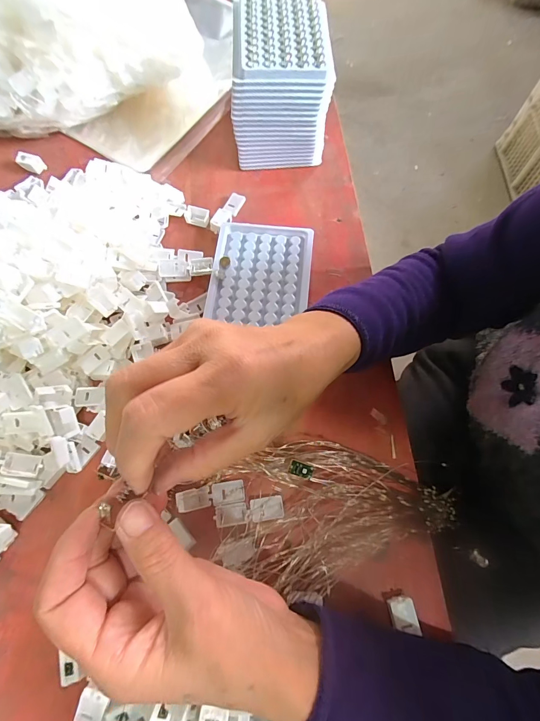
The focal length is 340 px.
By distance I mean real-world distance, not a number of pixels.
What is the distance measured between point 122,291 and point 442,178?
1.22 m

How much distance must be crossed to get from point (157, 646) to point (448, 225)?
4.078 feet

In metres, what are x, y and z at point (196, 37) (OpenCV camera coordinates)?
(-0.104, -0.456, 0.478)

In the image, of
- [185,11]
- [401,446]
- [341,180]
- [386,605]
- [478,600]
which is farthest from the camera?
[185,11]

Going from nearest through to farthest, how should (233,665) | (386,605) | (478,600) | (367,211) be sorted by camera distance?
(233,665) < (386,605) < (478,600) < (367,211)

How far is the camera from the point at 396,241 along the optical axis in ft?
3.39

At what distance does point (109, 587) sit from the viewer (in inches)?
6.49

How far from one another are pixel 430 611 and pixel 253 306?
0.29m

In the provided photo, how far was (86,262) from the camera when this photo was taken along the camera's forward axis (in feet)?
0.95

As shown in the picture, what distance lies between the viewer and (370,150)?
115.5cm

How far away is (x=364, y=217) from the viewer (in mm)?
1030

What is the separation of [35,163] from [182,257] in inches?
9.01

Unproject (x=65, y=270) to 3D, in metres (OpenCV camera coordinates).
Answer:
(-0.171, -0.075, 0.281)

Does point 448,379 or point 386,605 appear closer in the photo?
point 386,605

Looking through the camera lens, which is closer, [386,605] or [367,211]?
[386,605]

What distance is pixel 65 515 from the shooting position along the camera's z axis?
0.28 m

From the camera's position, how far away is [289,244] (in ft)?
1.17

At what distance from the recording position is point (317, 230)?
38.5cm

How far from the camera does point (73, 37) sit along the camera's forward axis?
34.8 centimetres

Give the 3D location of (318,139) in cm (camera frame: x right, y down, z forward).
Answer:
(5.3, -24.4, 37.7)

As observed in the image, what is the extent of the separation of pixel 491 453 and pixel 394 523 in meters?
0.12

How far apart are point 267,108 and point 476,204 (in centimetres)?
102.5

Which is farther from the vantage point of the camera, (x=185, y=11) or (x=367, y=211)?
(x=367, y=211)
